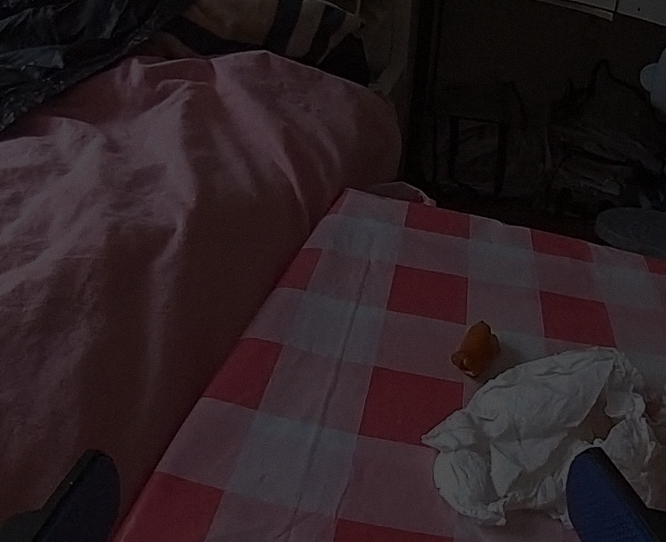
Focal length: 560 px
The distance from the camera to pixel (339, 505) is 0.25 m.
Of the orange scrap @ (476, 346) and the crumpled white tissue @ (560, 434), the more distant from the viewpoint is the orange scrap.
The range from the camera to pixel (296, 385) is 0.32 m.
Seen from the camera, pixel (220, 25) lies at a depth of 0.65 m.
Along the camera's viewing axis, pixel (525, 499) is 0.25 m out.
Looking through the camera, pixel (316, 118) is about 0.57 m away.
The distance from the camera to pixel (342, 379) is 0.33 m.
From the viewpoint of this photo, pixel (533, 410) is 0.28 m away.
